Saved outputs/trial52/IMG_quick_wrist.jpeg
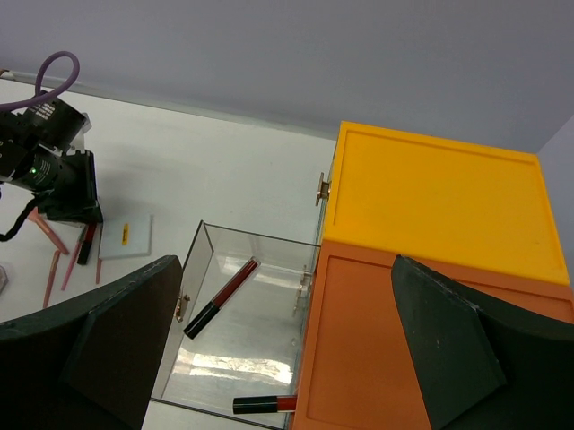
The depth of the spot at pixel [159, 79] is 725 millimetres.
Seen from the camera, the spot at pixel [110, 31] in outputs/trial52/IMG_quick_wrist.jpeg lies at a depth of 653 millimetres.
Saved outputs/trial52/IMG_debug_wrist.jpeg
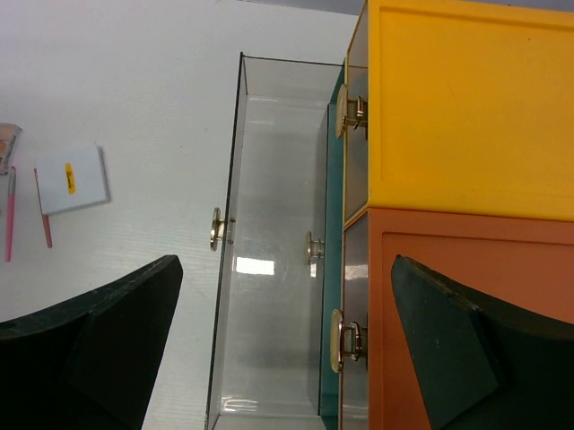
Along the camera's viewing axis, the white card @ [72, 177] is 429 millimetres out.
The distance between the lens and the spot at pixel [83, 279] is 412 millimetres.
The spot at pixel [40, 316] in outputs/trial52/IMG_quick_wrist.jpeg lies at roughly 82 millimetres from the camera.
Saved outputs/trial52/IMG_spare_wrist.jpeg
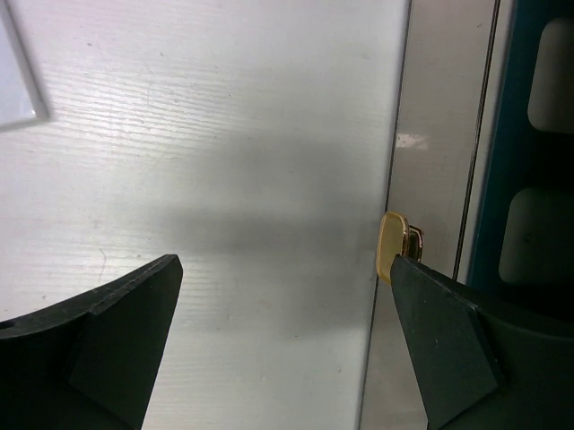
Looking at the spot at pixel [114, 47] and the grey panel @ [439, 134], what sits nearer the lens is the spot at pixel [114, 47].
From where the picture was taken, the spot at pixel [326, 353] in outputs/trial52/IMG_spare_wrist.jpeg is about 241 millimetres away.
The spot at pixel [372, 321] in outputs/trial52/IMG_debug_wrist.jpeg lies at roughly 201 millimetres from the camera.
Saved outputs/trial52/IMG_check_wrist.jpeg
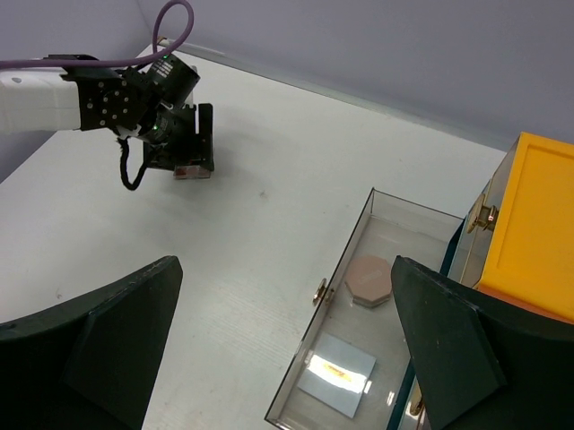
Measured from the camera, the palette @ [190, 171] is 610 millimetres away.
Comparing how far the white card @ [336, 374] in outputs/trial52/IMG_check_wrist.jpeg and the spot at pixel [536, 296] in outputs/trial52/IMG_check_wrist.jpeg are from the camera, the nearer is the spot at pixel [536, 296] in outputs/trial52/IMG_check_wrist.jpeg.
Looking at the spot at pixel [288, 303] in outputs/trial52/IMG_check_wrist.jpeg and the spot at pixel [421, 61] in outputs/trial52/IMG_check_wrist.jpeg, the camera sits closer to the spot at pixel [288, 303] in outputs/trial52/IMG_check_wrist.jpeg.
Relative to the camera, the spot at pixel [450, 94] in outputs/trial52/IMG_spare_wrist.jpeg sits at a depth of 223 millimetres.
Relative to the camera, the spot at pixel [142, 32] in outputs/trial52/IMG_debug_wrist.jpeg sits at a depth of 495 millimetres.
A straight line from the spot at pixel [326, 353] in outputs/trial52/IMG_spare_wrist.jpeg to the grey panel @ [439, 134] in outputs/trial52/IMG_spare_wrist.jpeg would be 163 millimetres long.
